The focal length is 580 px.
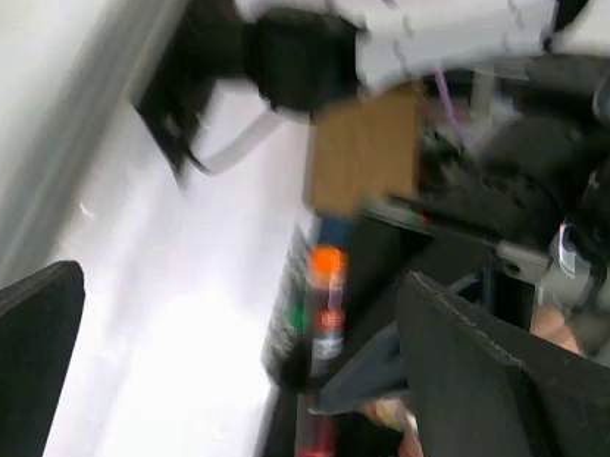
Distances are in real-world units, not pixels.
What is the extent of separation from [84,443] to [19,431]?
34.8cm

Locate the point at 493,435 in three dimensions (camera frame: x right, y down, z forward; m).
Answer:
(0.028, 0.031, 0.090)

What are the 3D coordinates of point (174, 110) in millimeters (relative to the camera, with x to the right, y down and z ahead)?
(-113, -101, 485)

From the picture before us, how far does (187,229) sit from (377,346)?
0.379 meters

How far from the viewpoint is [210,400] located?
0.660 metres

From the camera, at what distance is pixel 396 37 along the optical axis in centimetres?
44.4

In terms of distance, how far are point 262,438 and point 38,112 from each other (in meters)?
0.677

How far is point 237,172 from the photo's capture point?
0.656 metres

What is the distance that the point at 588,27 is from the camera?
1.318 feet

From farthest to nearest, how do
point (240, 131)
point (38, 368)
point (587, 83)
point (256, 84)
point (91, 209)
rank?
1. point (240, 131)
2. point (256, 84)
3. point (91, 209)
4. point (587, 83)
5. point (38, 368)

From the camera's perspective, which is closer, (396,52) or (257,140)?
(396,52)

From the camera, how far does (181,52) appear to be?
0.481 meters

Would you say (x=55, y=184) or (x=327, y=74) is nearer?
(x=55, y=184)

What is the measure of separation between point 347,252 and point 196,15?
35.0cm

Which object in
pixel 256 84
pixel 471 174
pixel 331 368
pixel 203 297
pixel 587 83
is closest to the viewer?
pixel 331 368

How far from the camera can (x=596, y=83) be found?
31.4 centimetres

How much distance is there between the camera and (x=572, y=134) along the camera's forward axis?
30.2cm

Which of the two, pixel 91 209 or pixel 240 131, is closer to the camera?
pixel 91 209

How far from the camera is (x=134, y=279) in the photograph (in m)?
0.462

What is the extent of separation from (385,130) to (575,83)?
0.594 m

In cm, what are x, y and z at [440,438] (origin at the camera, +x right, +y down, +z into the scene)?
(2.6, 4.1, 11.5)

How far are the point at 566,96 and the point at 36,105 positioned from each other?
11.85 inches

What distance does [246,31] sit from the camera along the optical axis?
463 mm
